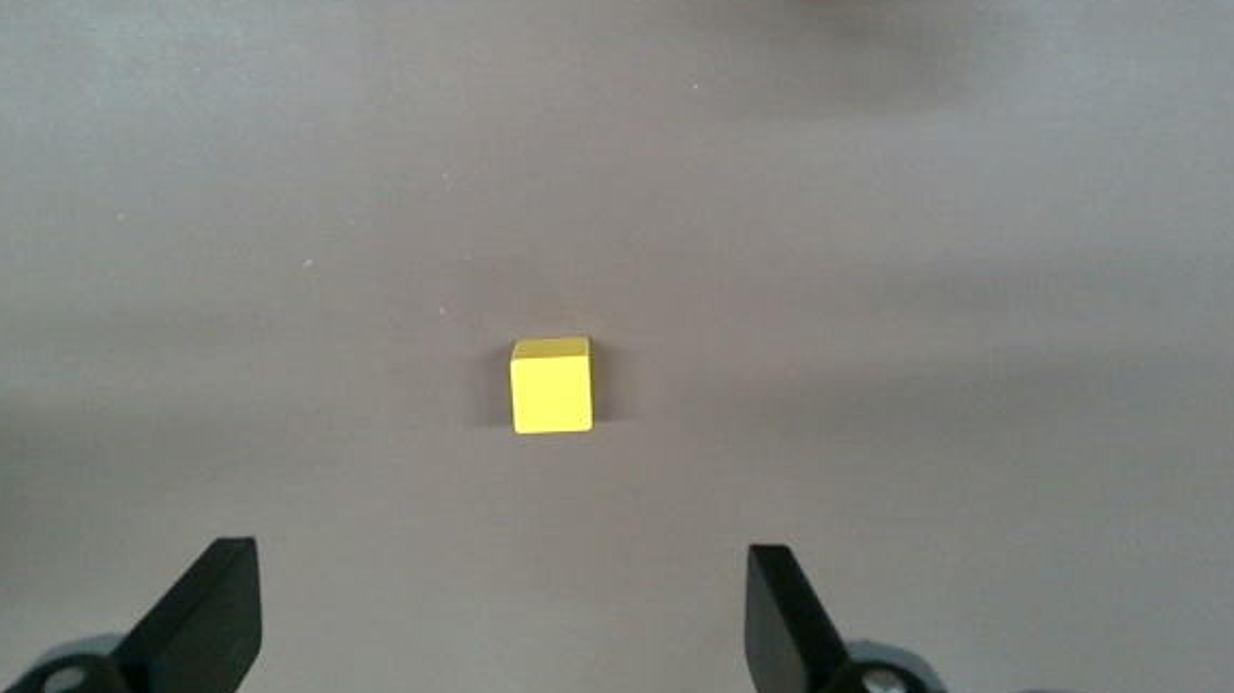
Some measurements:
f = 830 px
**Question:** Please tell me the depth of the block as seen from the camera. Measure in cm. Answer in a sentence.
**Answer:** The estimated depth of the block from the camera is 51.5 cm.

**Question:** Looking at the block, how wide is it? Measure in cm. Answer in a sentence.
**Answer:** The breadth of the block is about 5.3 cm.

